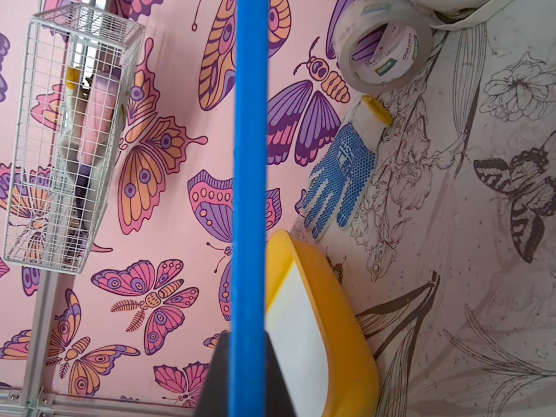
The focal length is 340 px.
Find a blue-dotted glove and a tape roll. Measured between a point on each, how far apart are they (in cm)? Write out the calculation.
Blue-dotted glove: at (342, 172), depth ≈ 50.1 cm
Tape roll: at (382, 16), depth ≈ 36.3 cm
Gap across the image ≈ 16.2 cm
Depth gap = 50.1 - 36.3 = 13.8 cm
Total distance = √(gap across the image² + depth gap²) = √(16.2² + 13.8²) = 21.3 cm
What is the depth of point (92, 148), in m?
0.359
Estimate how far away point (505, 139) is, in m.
0.288
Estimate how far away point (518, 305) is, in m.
0.247
